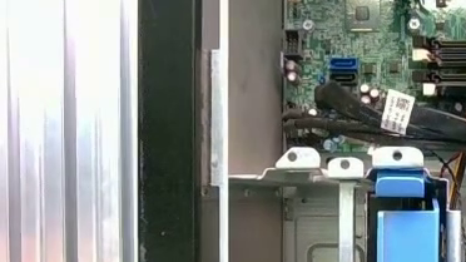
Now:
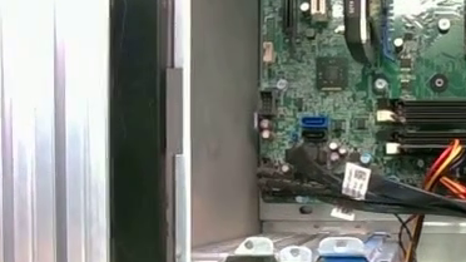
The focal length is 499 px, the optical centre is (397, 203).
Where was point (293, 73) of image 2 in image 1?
[321, 13]
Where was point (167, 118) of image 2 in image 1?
[203, 7]
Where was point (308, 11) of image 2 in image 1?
out of view
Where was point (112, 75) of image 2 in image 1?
out of view
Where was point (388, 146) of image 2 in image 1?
[425, 86]
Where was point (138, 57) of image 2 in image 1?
out of view
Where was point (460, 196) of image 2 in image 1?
out of view
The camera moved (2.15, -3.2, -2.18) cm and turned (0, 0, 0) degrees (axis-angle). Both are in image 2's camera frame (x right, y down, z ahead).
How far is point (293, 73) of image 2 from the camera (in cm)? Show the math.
Same point in image 1: (321, 13)
Lens distortion: small
With the camera's turn undone = (321, 13) rotated by (0, 0, 0) degrees = (321, 13)
Parallax in y = 13 − 73 = -60 px
Pixels from centre = 13 − 203 = -190 px
Depth = (focal length × move down − pixels from centre × move ahead) ÷ parallax = (499 × (-3.2) − (-190) × (-2.18)) ÷ (-60) = (-1596.8 − 414.2) ÷ (-60) = -2011 ÷ (-60) = 33.5 cm
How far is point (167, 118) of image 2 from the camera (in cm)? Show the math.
Same point in image 1: (203, 7)
Lens distortion: small
With the camera's turn undone = (203, 7) rotated by (0, 0, 0) degrees = (203, 7)
Parallax in y = 7 − 118 = -111 px
Pixels from centre = 7 − 203 = -196 px
Depth = (focal length × move down − pixels from centre × move ahead) ÷ parallax = (499 × (-3.2) − (-196) × (-2.18)) ÷ (-111) = (-1596.8 − 427.28) ÷ (-111) = -2024.08 ÷ (-111) = 18.2 cm
